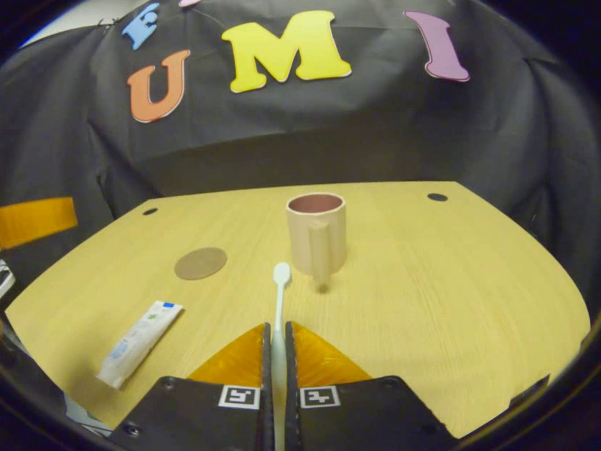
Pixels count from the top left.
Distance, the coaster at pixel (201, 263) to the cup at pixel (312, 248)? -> approximately 20.0 centimeters
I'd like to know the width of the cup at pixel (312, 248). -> approximately 6.6 centimeters
